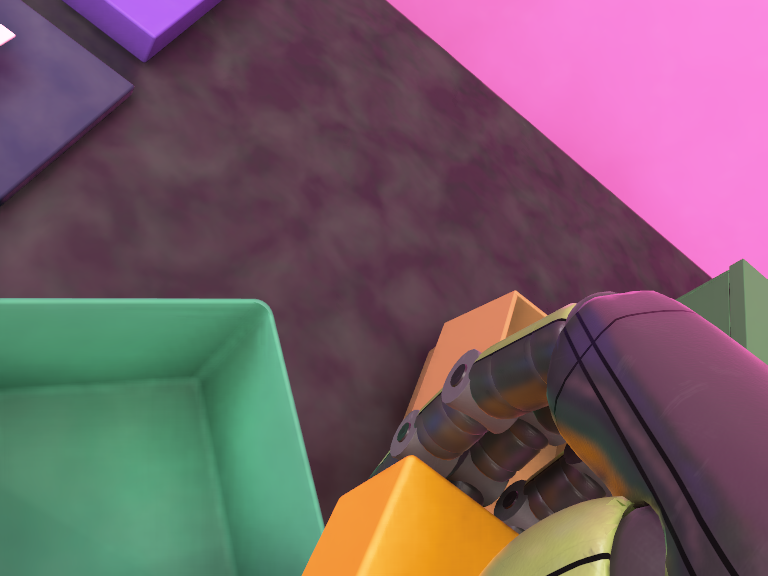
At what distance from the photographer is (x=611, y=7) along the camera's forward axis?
0.876 metres

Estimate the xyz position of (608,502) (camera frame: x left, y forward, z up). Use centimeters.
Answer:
(-3.1, 9.8, -2.9)

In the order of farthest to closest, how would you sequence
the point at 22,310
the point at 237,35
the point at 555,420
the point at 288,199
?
the point at 237,35
the point at 288,199
the point at 22,310
the point at 555,420

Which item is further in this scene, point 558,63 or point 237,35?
point 558,63

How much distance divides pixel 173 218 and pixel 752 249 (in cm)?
89.5

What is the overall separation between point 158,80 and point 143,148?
6.2 cm

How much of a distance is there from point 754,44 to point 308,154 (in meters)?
0.627

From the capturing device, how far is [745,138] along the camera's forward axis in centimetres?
93.1

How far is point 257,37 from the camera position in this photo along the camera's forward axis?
554 millimetres

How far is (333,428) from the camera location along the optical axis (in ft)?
1.378

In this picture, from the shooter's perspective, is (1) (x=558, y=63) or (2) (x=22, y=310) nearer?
(2) (x=22, y=310)

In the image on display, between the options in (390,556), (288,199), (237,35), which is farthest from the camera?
(237,35)

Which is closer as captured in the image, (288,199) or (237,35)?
(288,199)

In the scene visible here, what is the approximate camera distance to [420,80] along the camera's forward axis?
65.1 cm

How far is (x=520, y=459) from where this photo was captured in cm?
19.2

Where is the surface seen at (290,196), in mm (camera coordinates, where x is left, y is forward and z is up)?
(64, 491, 63)

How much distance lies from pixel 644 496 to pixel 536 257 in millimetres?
532

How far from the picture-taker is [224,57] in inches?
20.58

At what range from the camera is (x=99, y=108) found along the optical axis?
0.427 m

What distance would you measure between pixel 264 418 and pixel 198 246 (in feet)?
0.481

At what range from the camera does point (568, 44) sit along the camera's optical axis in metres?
0.923

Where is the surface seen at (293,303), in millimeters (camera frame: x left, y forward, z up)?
(57, 448, -10)

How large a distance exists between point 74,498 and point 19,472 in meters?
0.026
